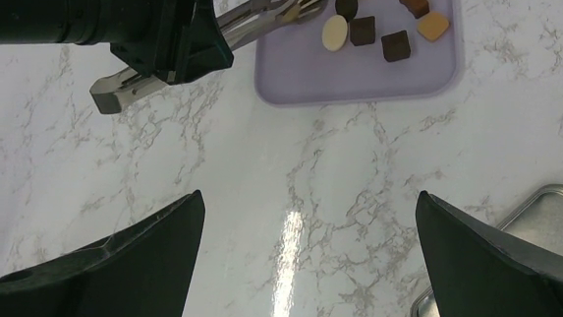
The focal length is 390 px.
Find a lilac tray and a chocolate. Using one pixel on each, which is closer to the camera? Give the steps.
Lilac tray: at (298, 72), depth ≈ 43.7 cm
Chocolate: at (396, 47), depth ≈ 39.1 cm
Compare the depths: 39.1 < 43.7
Answer: chocolate
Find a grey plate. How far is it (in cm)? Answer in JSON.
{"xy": [555, 220], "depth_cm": 33.2}
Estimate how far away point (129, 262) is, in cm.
9.0
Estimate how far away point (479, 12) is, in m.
0.396
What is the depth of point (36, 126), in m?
0.540
